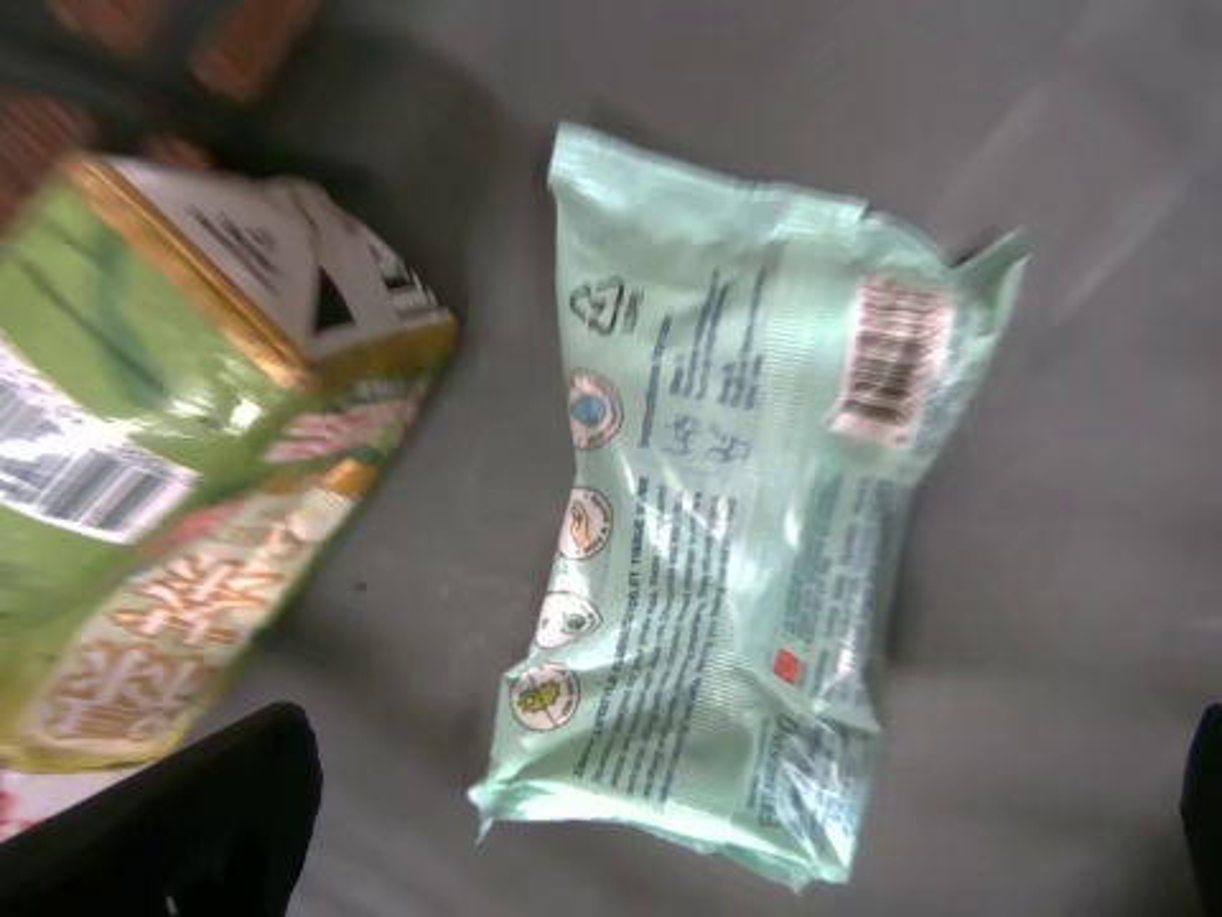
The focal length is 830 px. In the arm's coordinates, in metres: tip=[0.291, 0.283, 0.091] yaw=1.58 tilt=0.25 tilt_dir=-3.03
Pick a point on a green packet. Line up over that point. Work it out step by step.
Green packet: at (780, 332)
Going straight down, the gripper lands at: (738, 588)
Error right in the image ≈ 0.006 m
Error up in the image ≈ 0.045 m
Image right, in the arm's axes = (cos(yaw), sin(yaw)) = (cos(1.58), sin(1.58)) = (-0.009, 1.000)
Image up, in the arm's axes = (-sin(yaw), cos(yaw)) = (-1.000, -0.009)
Move = error right × image right + error up × image up = 0.006 × (-0.009, 1.000) + 0.045 × (-1.000, -0.009) = (-0.045, 0.006) m
Goal = tip + move = (0.291, 0.283) + (-0.045, 0.006) = (0.246, 0.289) m
Distance to move = √((-0.045)² + 0.006²) = 0.045 m
Lined up to begin with (within 0.02 m)? 0.045 ≥ 0.02, so no
